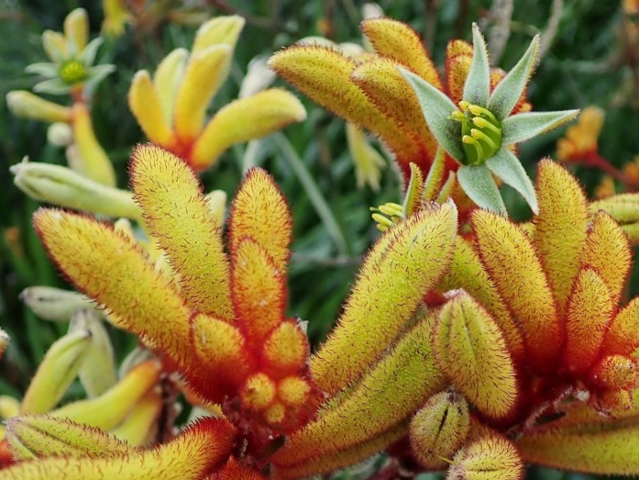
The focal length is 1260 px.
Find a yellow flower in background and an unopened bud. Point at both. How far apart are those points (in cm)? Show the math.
Yellow flower in background: pixel (193, 96), depth ≈ 30.9 cm
Unopened bud: pixel (72, 191), depth ≈ 29.9 cm
Difference across the image ≈ 3.6 cm
Depth difference = 30.9 − 29.9 = 1.0 cm
Distance = √(difference across the image² + depth difference²) = √(3.6² + 1.0²) = 3.7 cm
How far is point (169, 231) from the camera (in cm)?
22.8
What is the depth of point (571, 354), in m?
0.23
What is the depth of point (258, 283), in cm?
22.6
